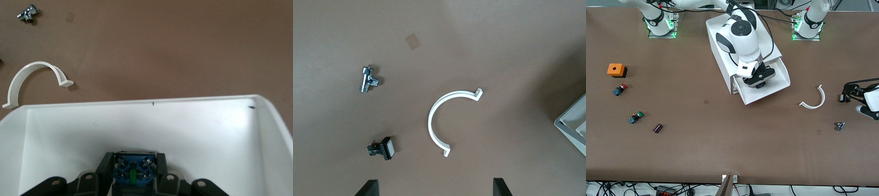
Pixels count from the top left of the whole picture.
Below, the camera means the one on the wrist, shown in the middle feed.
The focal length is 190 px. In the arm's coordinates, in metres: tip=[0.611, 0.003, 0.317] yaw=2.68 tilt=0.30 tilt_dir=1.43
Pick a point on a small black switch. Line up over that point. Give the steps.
Small black switch: pixel (383, 149)
Where the gripper would land: (431, 87)
Error right in the image ≈ -0.125 m
Error up in the image ≈ -0.140 m
Image right, in the arm's axes = (cos(yaw), sin(yaw)) = (cos(2.68), sin(2.68)) = (-0.895, 0.445)
Image up, in the arm's axes = (-sin(yaw), cos(yaw)) = (-0.445, -0.895)
Move = error right × image right + error up × image up = -0.125 × (-0.895, 0.445) + (-0.140) × (-0.445, -0.895) = (0.174, 0.070) m
New position = tip + move = (0.611, 0.003) + (0.174, 0.070) = (0.785, 0.073) m
Distance to move = √(0.174² + 0.070²) = 0.188 m
Lined up before moving (within 0.02 m)? 0.188 ≥ 0.02, so no
